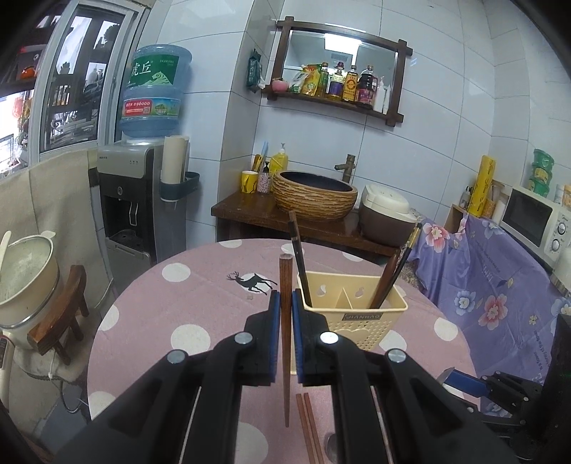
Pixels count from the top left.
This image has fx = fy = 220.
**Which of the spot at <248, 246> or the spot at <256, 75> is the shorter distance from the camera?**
spot at <248, 246>

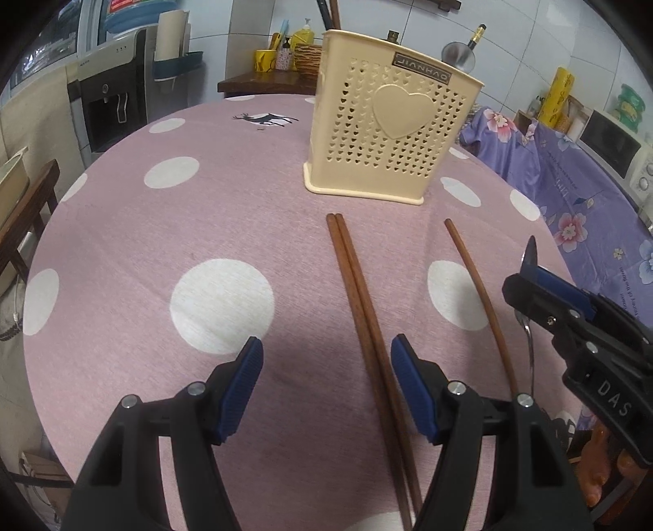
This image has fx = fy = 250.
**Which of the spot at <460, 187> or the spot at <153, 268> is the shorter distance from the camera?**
spot at <153, 268>

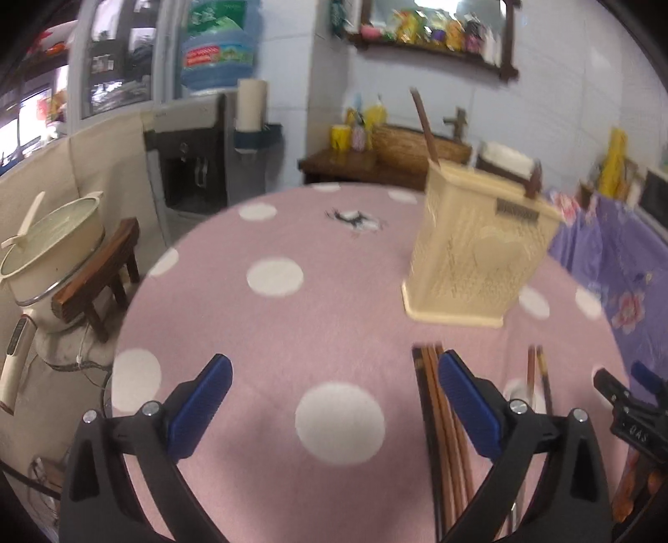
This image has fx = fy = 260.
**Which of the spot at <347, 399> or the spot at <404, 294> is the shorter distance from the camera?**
spot at <347, 399>

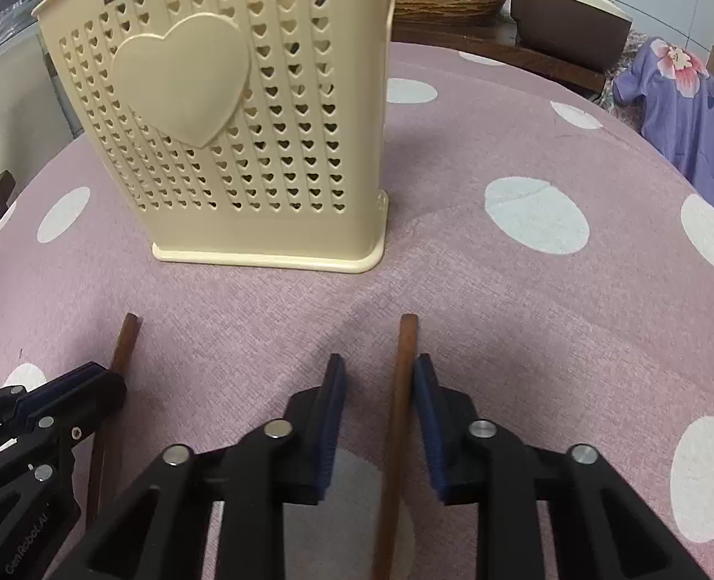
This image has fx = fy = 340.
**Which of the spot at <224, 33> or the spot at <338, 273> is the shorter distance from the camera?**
spot at <224, 33>

